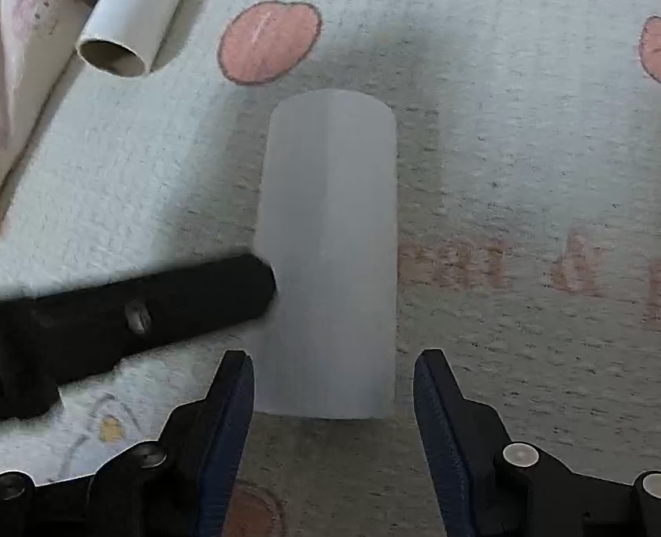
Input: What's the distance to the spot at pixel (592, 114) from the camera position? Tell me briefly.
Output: That's 0.145 meters.
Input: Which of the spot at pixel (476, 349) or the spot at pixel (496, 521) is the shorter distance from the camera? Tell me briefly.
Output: The closer one is the spot at pixel (496, 521).
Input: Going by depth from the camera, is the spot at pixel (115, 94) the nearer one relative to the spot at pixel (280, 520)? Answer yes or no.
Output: no
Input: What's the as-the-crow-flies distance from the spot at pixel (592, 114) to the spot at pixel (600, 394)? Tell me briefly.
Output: It comes to 0.094 meters.
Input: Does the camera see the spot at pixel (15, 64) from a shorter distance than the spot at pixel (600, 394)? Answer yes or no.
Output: no
